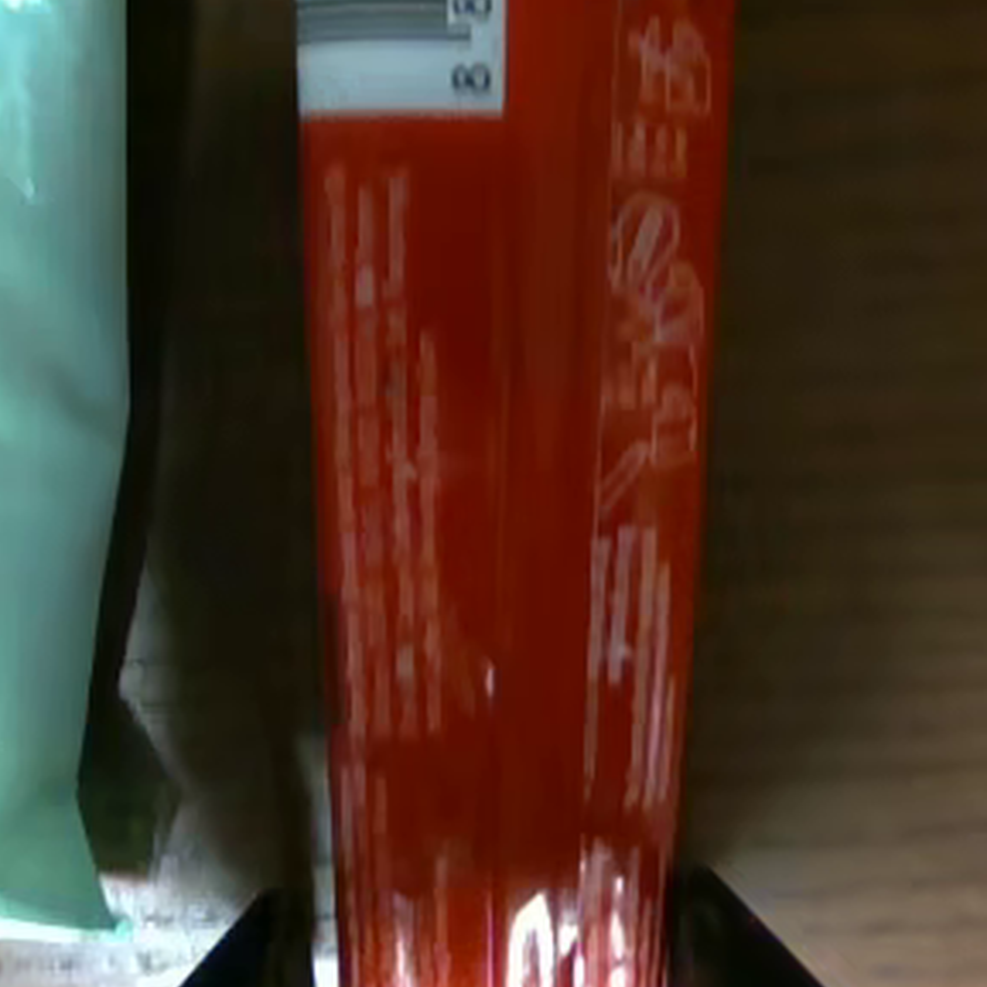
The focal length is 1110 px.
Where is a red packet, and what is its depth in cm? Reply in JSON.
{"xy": [517, 80], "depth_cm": 7.0}
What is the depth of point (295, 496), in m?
0.088
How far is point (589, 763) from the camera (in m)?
0.084
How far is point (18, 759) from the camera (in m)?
0.080
